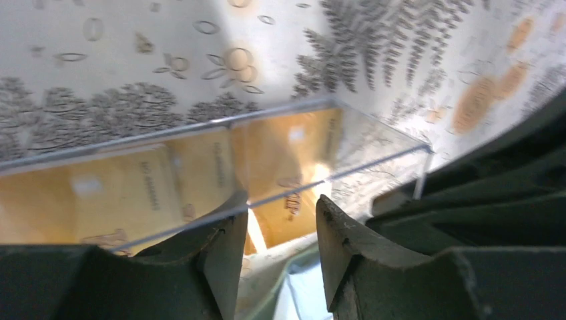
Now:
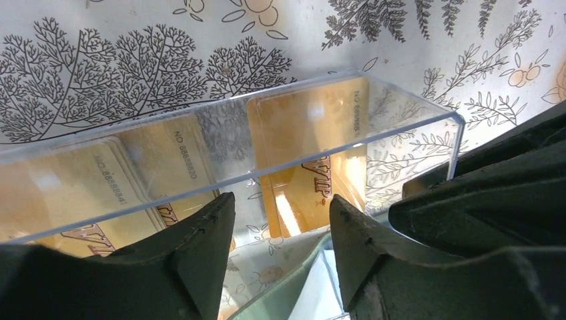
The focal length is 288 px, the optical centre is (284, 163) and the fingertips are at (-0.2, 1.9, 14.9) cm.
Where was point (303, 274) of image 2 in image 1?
[273, 300]
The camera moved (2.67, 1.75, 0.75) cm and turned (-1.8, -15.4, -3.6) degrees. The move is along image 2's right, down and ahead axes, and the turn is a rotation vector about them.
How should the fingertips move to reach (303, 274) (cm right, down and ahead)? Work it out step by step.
In image 1: (273, 300)
Lens distortion: small
With the camera's turn undone = (273, 300) rotated by (1.8, 15.4, 3.6) degrees = (343, 293)
Shift in x = 343 − 303 = 40 px
Pixels from centre = 343 − 284 = 59 px
Depth = (focal length × move right − pixels from centre × move ahead) ÷ shift = (288 × 2.67 − 59 × 0.75) ÷ 40 = (768.96 − 44.25) ÷ 40 = 724.71 ÷ 40 = 18.1 cm
Right of the camera = (x − centre x) × depth ÷ focal length = (303 − 284) × 18.1 ÷ 288 = 1.2 cm
Down from the camera = (y − centre y) × depth ÷ focal length = (274 − 163) × 18.1 ÷ 288 = 7.0 cm
Offset = (right, down, depth) − fingertips = (1.2, 7.0, 18.1) − (-0.2, 1.9, 14.9) = (1.4, 5.1, 3.2) cm
Would closing now pinch that exact spot? no
